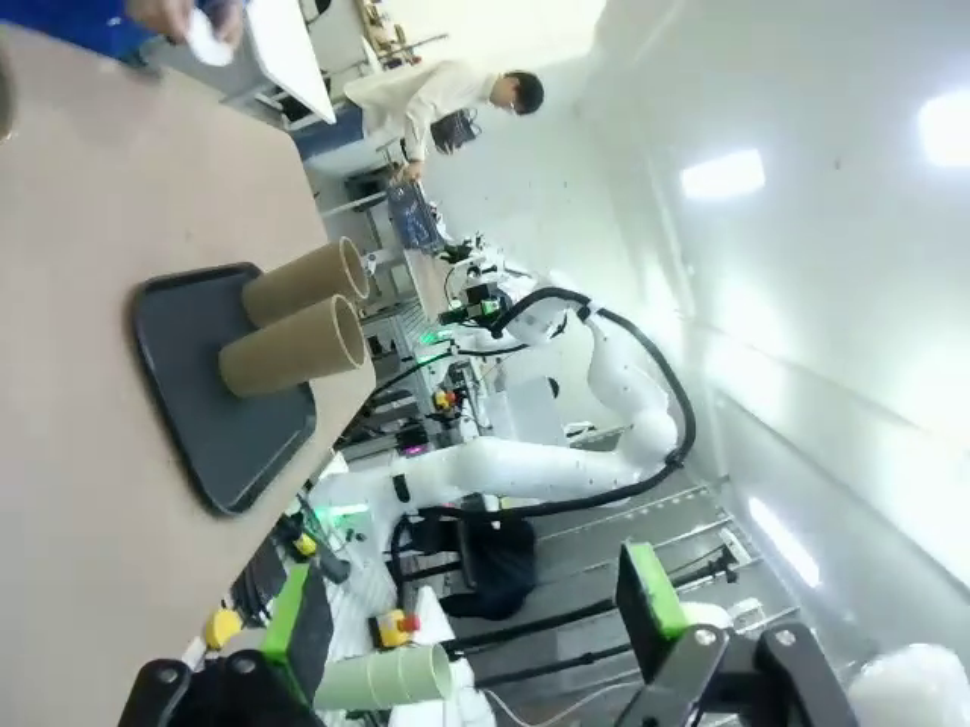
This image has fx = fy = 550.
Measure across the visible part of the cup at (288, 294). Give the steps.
True size ≈ 16.7 cm
Opposite edges: (247, 312), (361, 265)
Size in pixels = √((361 − 247)² + (312 − 265)²) = 123 px
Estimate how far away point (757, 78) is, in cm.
209.1
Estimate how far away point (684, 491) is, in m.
4.251
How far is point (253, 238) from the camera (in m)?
0.764
